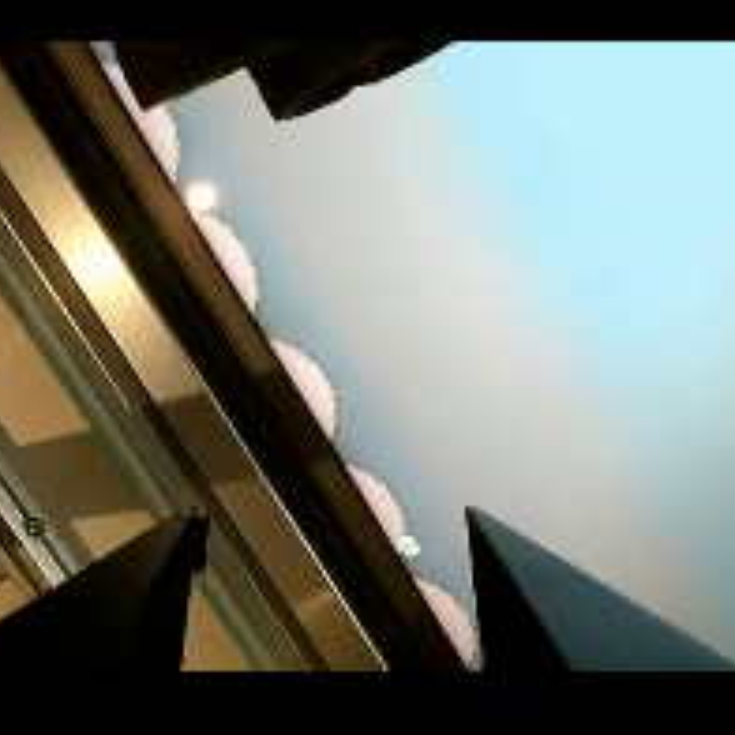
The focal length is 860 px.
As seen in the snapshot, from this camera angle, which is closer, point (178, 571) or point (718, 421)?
point (178, 571)

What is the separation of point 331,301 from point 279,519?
94mm

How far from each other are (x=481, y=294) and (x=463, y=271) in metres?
0.011

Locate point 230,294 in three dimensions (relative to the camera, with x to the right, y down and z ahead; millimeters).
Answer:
(-55, -29, 342)

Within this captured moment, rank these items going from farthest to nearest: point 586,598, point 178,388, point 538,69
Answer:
point 178,388 → point 538,69 → point 586,598

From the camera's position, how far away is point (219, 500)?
0.360 meters

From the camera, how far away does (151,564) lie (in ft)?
0.435

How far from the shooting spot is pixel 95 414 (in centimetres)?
36.1

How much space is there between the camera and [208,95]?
314mm

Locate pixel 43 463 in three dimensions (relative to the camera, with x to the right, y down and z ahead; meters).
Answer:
(-0.147, 0.043, 0.380)

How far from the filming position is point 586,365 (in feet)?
1.031

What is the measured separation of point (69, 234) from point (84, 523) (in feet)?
0.446

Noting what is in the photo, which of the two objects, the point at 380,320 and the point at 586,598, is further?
the point at 380,320

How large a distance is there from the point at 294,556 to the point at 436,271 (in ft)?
0.442

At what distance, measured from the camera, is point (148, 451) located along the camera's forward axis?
36.2 centimetres

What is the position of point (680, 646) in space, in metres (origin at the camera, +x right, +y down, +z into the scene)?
(0.040, 0.036, 0.112)

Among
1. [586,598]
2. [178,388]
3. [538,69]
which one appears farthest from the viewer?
[178,388]

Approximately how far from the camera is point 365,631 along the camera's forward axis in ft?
1.197

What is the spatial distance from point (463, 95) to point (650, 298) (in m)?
0.092

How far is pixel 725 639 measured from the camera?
343 mm

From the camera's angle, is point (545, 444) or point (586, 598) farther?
point (545, 444)

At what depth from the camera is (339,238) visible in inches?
12.67

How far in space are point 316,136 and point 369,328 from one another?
0.241ft
